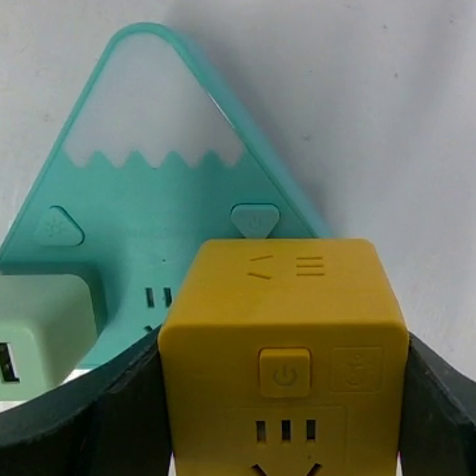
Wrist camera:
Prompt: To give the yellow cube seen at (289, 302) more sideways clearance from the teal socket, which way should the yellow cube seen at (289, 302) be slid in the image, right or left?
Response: Right

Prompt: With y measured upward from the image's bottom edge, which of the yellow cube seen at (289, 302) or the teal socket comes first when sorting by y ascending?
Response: The yellow cube

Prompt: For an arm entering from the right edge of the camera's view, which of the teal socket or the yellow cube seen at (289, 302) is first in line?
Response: The yellow cube

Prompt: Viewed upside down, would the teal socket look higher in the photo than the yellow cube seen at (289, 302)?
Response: No

